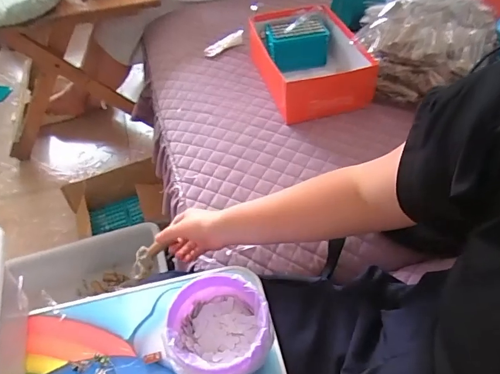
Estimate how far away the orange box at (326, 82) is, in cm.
85.3
